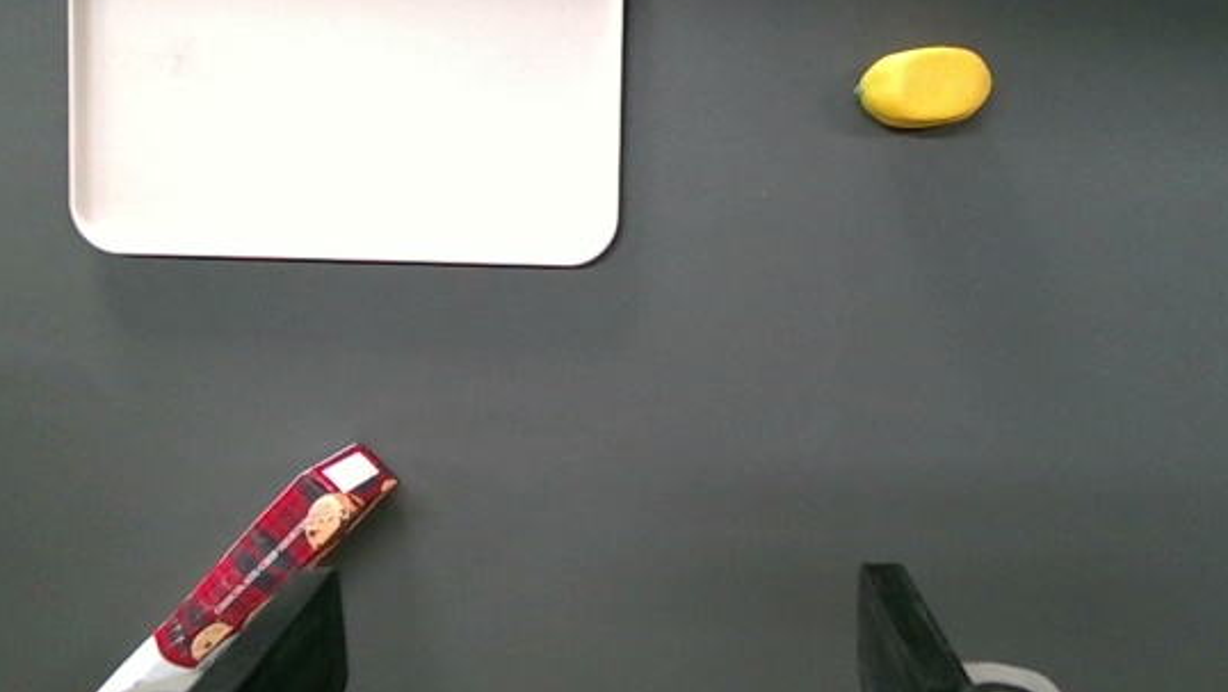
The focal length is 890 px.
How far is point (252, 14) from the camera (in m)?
0.611
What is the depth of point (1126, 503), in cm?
61.3
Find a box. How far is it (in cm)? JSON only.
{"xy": [265, 560], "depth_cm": 55.2}
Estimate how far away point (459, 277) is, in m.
0.618
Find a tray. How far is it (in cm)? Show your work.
Location: (345, 58)
Edge pixels: (68, 58), (621, 68)
Size in pixels = sqrt((621 - 68)^2 + (68 - 58)^2) = 553 px
Actual size: about 37.6 cm
Distance from the camera = focal length * actual size / size in pixels = 890 * 37.6 / 553 = 60.5 cm
